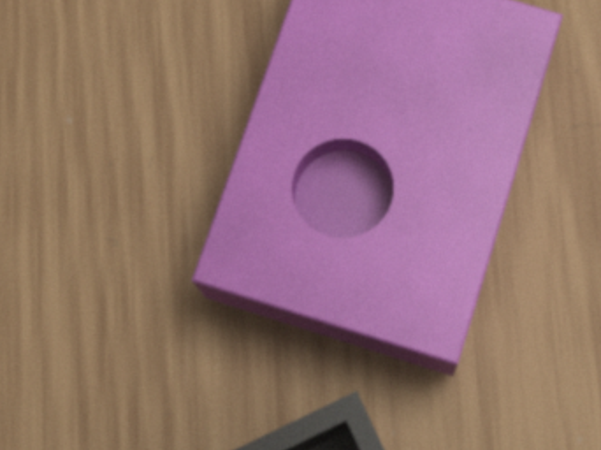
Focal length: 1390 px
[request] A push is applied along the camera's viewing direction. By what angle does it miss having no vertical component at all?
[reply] 77°
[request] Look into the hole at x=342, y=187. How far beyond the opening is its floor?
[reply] 1.2 centimetres
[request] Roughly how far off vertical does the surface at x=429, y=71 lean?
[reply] 90°
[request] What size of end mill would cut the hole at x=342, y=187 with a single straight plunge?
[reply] 2.6 centimetres
